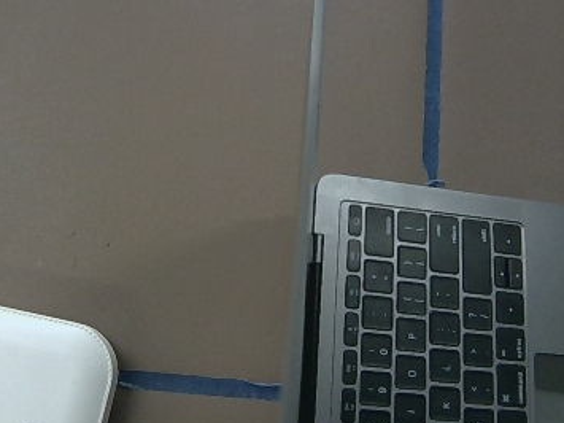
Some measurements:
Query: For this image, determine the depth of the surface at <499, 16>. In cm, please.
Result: roughly 47.2 cm
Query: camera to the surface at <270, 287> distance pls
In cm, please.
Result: roughly 41.8 cm
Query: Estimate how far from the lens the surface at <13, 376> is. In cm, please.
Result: roughly 38.4 cm
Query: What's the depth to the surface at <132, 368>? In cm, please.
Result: roughly 40.2 cm
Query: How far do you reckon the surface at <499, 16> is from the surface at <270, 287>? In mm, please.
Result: roughly 226 mm
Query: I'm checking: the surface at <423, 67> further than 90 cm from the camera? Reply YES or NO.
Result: NO
